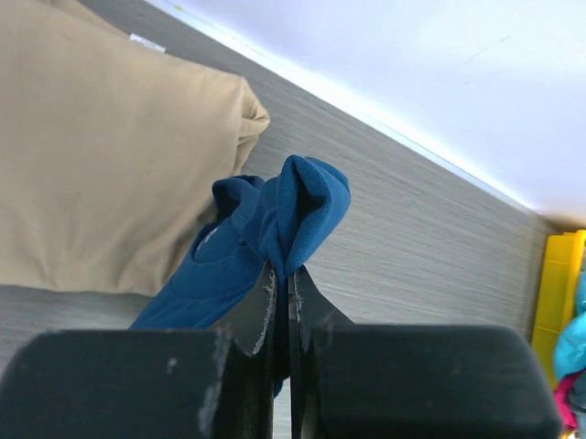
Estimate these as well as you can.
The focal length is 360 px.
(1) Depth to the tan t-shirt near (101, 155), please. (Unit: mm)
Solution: ~297 mm
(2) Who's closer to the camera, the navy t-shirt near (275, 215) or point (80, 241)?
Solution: the navy t-shirt near (275, 215)
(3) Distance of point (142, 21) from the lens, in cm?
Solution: ~32.8 cm
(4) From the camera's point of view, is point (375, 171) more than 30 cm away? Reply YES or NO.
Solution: YES
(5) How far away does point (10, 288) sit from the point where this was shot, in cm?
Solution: ~29.1 cm
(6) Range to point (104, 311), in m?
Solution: ~0.325 m
